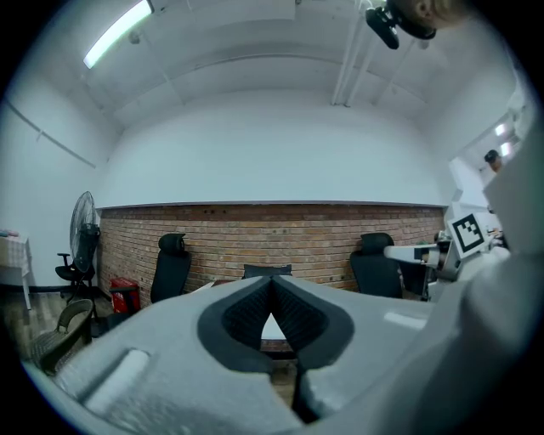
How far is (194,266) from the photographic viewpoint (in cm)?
100.3

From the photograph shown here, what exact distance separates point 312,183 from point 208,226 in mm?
968

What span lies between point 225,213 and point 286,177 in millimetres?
614

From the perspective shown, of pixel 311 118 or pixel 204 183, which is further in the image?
pixel 311 118

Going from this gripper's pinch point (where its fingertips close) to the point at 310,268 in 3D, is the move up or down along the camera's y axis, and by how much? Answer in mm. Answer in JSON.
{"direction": "down", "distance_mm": 387}

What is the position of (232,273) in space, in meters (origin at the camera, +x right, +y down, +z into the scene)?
(-0.329, 0.488, 0.990)

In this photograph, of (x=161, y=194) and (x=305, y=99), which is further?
(x=305, y=99)

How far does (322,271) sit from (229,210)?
96.5cm

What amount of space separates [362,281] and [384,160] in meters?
1.25

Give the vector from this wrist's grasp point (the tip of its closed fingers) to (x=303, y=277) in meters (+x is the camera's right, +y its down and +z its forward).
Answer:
(0.252, 0.454, 0.864)

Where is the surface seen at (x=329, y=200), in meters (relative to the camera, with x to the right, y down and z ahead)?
(0.460, -0.118, 0.976)

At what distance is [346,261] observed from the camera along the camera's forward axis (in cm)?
99.1

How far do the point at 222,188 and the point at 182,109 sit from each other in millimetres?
1610

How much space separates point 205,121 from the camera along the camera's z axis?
1.20 m

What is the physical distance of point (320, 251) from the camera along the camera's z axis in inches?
40.08

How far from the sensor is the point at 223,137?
3.719 feet

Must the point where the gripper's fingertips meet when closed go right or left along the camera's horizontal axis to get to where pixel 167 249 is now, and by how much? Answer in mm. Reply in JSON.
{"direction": "left", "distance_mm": 863}

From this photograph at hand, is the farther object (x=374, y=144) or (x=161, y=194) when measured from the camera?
(x=374, y=144)

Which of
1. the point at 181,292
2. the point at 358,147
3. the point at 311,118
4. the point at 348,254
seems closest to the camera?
the point at 181,292

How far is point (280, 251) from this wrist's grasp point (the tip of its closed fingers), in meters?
0.95

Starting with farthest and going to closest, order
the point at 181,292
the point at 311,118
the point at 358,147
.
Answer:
the point at 311,118, the point at 358,147, the point at 181,292

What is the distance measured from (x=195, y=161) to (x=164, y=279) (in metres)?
1.10

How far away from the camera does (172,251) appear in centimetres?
86.2

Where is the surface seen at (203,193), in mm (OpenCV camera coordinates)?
(-580, -190, 1006)

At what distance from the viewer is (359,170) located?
1027 millimetres

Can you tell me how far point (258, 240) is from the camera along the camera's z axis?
1.05m

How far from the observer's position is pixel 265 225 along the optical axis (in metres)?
1.08
